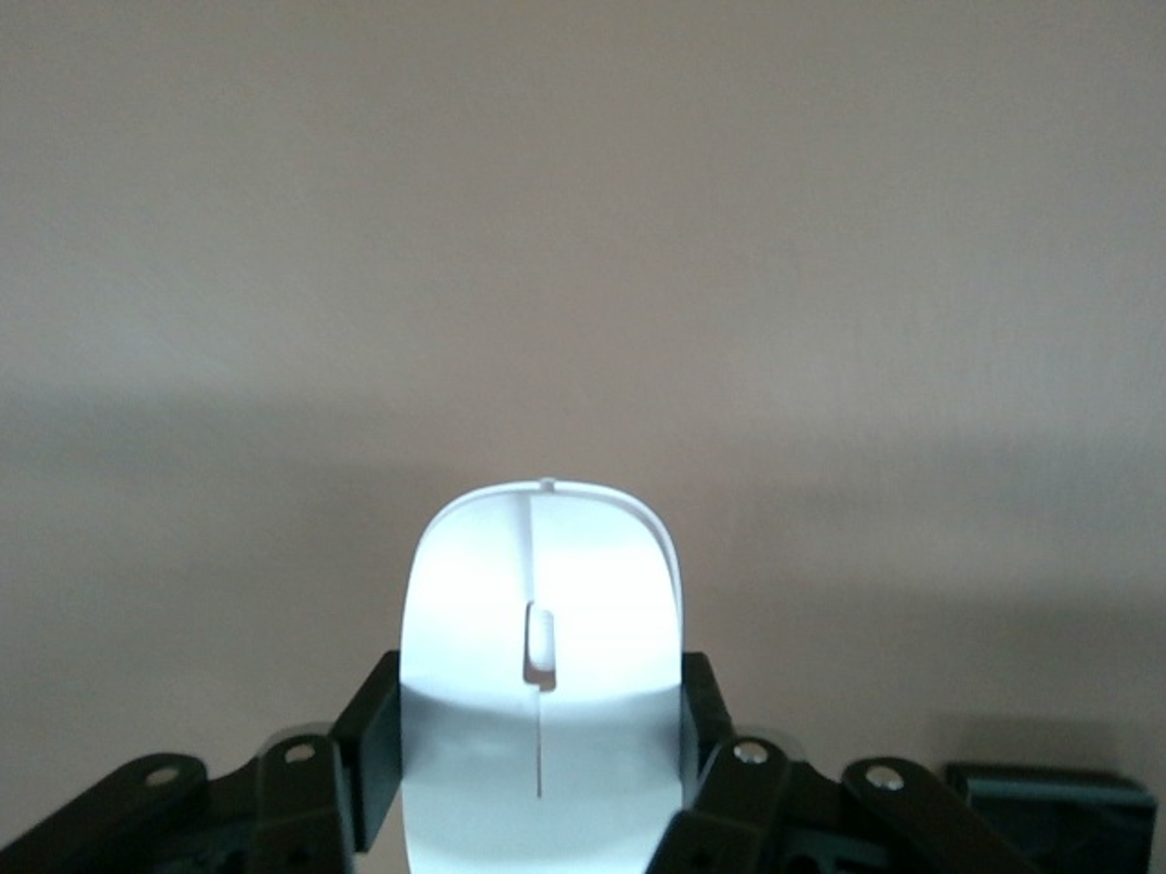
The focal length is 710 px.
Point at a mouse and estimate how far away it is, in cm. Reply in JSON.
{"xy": [543, 618], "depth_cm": 13.0}
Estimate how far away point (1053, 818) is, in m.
0.266
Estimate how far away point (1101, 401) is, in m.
0.268
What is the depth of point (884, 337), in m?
0.266
